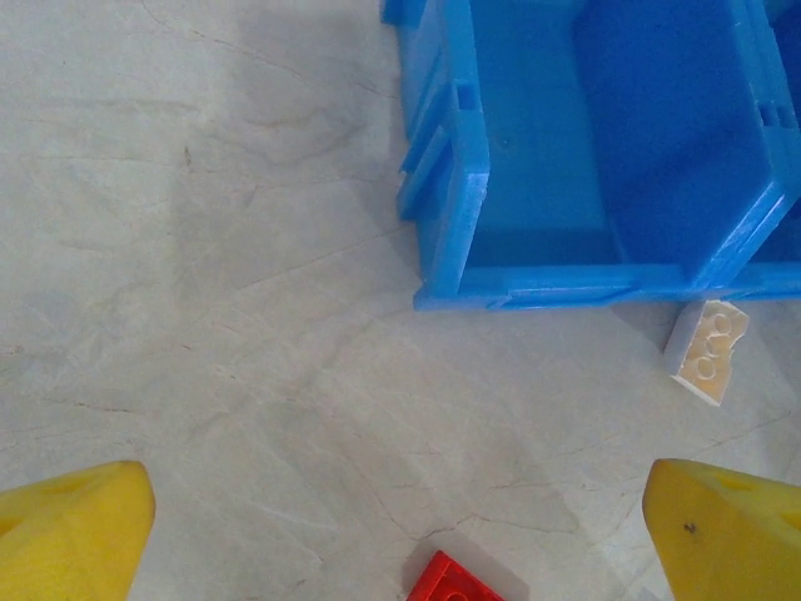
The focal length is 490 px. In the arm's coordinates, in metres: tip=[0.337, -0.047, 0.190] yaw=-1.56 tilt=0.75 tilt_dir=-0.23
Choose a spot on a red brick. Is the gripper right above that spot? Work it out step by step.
Red brick: at (457, 579)
Going straight down, the gripper lands at: (323, 458)
Offset right in the picture ≈ 0.064 m
Offset up in the picture ≈ -0.057 m
Picture right, in the arm's axes = (cos(yaw), sin(yaw)) = (cos(-1.56), sin(-1.56)) = (0.011, -1.000)
Picture up, in the arm's axes = (-sin(yaw), cos(yaw)) = (1.000, 0.011)
Move = offset right × picture right + offset up × picture up = 0.064 × (0.011, -1.000) + (-0.057) × (1.000, 0.011) = (-0.056, -0.065) m
Target = tip + move = (0.337, -0.047) + (-0.056, -0.065) = (0.281, -0.112) m
Length of the move = √((-0.056)² + (-0.065)²) = 0.086 m
Lined up (within 0.02 m)? 0.086 ≥ 0.02, so no
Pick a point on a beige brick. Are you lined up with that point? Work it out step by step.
Beige brick: at (709, 351)
Going straight down, the gripper lands at: (323, 458)
Offset right in the picture ≈ 0.226 m
Offset up in the picture ≈ 0.058 m
Picture right, in the arm's axes = (cos(yaw), sin(yaw)) = (cos(-1.56), sin(-1.56)) = (0.011, -1.000)
Picture up, in the arm's axes = (-sin(yaw), cos(yaw)) = (1.000, 0.011)
Move = offset right × picture right + offset up × picture up = 0.226 × (0.011, -1.000) + 0.058 × (1.000, 0.011) = (0.060, -0.225) m
Target = tip + move = (0.337, -0.047) + (0.060, -0.225) = (0.397, -0.272) m
Length of the move = √(0.060² + (-0.225)²) = 0.233 m
Lined up (within 0.02 m)? 0.233 ≥ 0.02, so no
